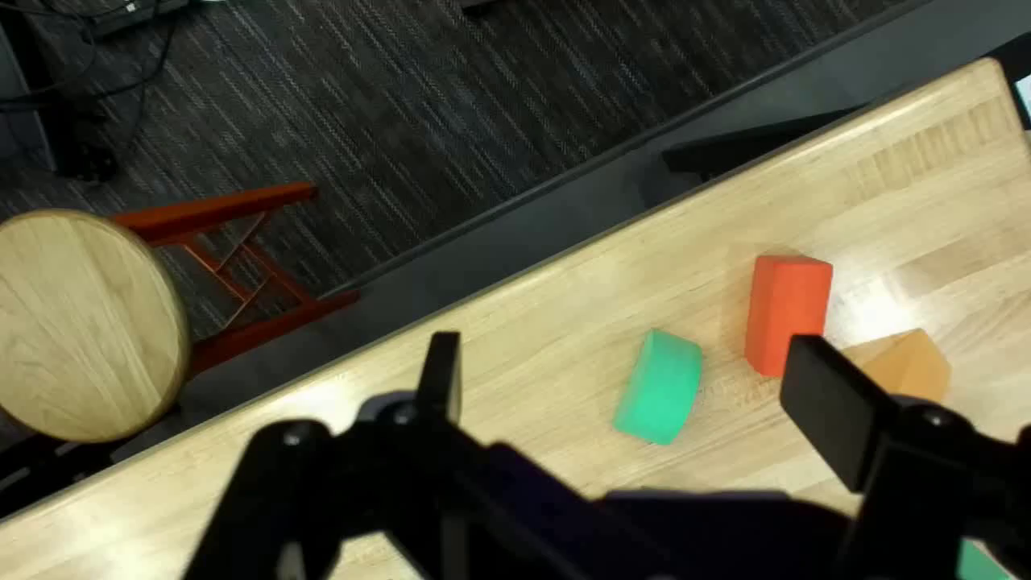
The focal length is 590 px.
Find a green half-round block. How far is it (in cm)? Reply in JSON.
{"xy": [660, 388], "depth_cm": 39.6}
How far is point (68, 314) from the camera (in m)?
0.805
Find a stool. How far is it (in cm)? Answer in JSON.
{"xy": [89, 323], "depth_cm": 80.5}
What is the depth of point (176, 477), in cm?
48.6
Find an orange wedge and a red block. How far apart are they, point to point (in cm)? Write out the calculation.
Orange wedge: pixel (909, 366), depth ≈ 39.9 cm
Red block: pixel (788, 310), depth ≈ 37.9 cm
Difference across the image ≈ 9.9 cm
Depth difference = 39.9 − 37.9 = 2.0 cm
Distance = √(difference across the image² + depth difference²) = √(9.9² + 2.0²) = 10.1 cm
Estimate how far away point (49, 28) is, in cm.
139.0
